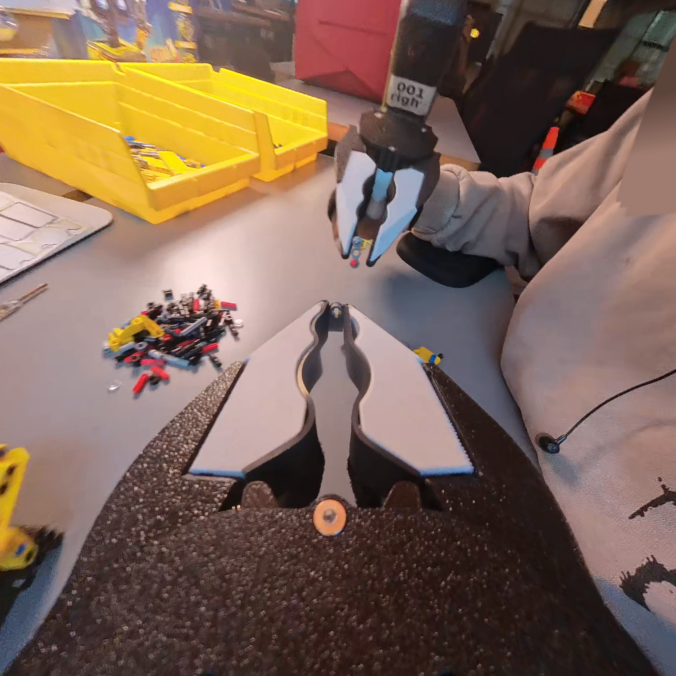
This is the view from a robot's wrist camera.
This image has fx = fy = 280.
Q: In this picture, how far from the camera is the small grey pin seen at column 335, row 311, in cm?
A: Roughly 14.4 cm.
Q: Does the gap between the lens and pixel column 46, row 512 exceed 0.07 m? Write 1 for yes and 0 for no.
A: 1
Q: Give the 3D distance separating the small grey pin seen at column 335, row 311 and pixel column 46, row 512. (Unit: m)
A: approx 0.196 m
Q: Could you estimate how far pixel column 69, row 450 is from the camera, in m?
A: It's roughly 0.180 m from the lens.
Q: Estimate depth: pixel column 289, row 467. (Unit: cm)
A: Depth: 6.9 cm.
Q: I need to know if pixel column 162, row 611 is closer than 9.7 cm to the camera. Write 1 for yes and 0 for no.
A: 1
